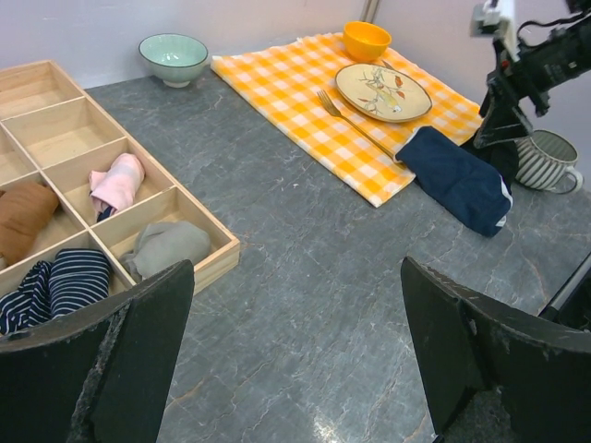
**Question:** From where the camera sits, does the spot at pixel <72, 17> lie nearer than the spot at pixel <77, 222>?
**Answer:** No

**Question:** Depth reading at the spot at pixel <543, 347>, in millimetres?
**Answer:** 63

**Question:** Tell me if the spot at pixel <445, 330> is nearer to the camera than 160 millimetres.
**Answer:** Yes

**Question:** Say the depth of the spot at pixel <30, 281>. (in millimetres)
**Answer:** 349

**Question:** In terms of depth, which comes first from the camera: the spot at pixel <430, 104> or the spot at pixel <512, 199>?
**Answer:** spot at pixel <512, 199>

**Question:** I'd like to know the distance between the spot at pixel <77, 222> and the spot at pixel <512, 199>. (in millimetres)
**Answer:** 657

**Question:** Estimate the true distance between the spot at pixel <543, 347> and the spot at pixel <30, 281>. (in millimetres)
**Answer:** 421

**Question:** Can you measure the spot at pixel <445, 330> to the spot at pixel <72, 17>, in millimetres?
**Answer:** 677

